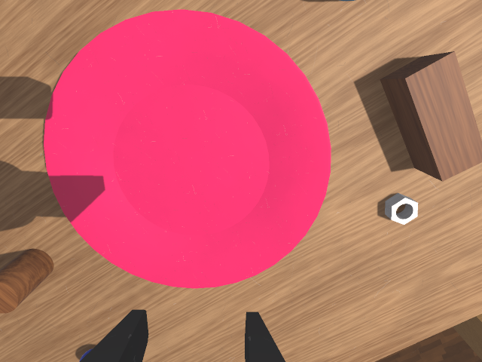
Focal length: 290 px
<question>The cylinder sits on which side of the fingers, left or right?</question>
<answer>left</answer>
<question>Say the move that gets the fingers lined up with the plate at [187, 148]. (Unit: m) Roughly is fine. Just the number. Positive means left and down.</question>
<answer>[0.03, -0.01]</answer>
<question>How far forward, along the gripper's axis, is the nut from the tips of the jaws in m? Roughly is fine. Just the number.</question>
<answer>0.19</answer>
<question>Gripper fingertips — closer to the block or the surface at [42, 222]?</question>
<answer>block</answer>
<question>If the hand keeps moving straight where it points, how far until the fingertips are level with the plate in m? Roughly is fine. Just the number.</question>
<answer>0.20</answer>
<question>move needed by the fingertips to reach the surface at [9, 63], gripper frame
(Unit: m) Roughly is fine. Just the number. Use signs: + is left and down and forward.</question>
<answer>[0.19, -0.08, 0.21]</answer>
